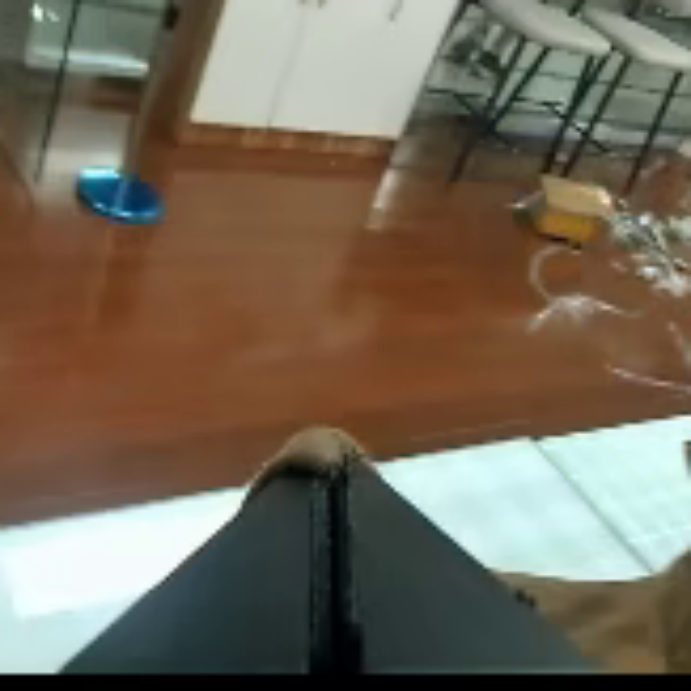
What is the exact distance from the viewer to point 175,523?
0.890m

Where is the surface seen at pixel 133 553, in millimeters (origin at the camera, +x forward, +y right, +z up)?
(848, -176, -173)

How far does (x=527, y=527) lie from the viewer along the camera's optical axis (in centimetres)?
107.0

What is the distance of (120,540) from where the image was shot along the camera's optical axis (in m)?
0.853

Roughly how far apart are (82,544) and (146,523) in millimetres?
61

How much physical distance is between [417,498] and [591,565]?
0.648 feet

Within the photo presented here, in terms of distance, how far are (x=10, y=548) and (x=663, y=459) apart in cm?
81.4

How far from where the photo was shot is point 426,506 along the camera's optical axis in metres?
1.034

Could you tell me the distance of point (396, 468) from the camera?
1.065 metres

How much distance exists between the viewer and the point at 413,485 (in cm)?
105.4

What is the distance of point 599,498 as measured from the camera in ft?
3.815

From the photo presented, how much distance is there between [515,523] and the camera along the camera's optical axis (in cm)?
106.7

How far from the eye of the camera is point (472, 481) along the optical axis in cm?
109.7

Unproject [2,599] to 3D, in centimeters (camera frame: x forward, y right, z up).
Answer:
(76.7, -25.8, -19.2)

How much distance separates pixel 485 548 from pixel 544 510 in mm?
116

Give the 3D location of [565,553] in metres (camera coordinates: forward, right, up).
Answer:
(1.062, 0.229, -0.216)
